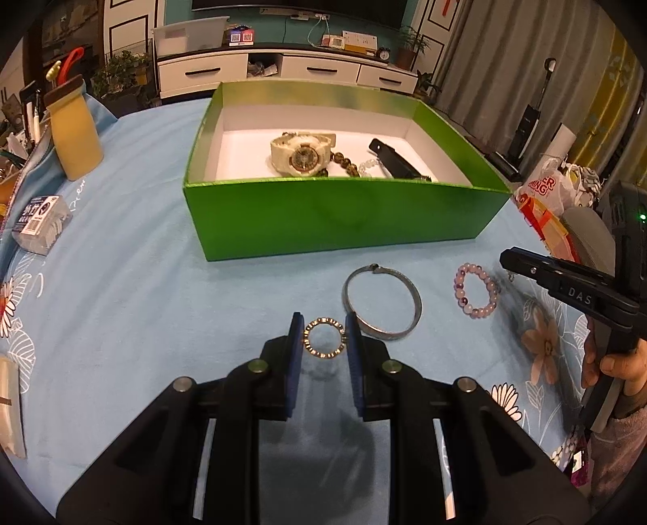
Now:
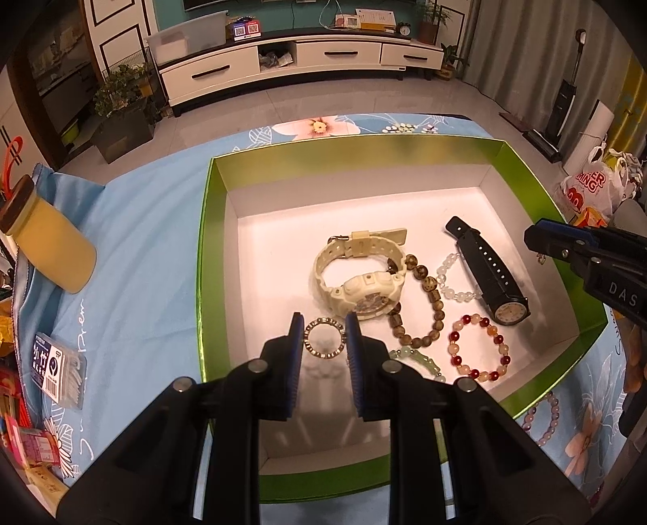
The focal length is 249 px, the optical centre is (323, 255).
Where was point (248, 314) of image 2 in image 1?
[220, 171]
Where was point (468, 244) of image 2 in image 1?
[385, 155]
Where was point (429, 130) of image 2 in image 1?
hidden
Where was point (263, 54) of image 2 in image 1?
[252, 62]
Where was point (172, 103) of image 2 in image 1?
[162, 95]
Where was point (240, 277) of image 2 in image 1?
[219, 155]
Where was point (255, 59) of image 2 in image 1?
[244, 66]
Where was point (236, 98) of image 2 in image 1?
hidden
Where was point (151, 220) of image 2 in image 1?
[157, 134]
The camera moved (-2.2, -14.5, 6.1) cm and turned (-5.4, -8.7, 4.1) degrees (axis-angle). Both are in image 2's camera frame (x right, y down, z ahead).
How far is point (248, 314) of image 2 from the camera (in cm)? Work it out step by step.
In image 1: (220, 171)
Lens distortion: too large to triangulate
Depth by eye ≈ 17.3 cm
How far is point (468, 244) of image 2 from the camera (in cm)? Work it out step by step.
In image 1: (385, 155)
Lens distortion: too large to triangulate
Depth by eye ≈ 18.9 cm
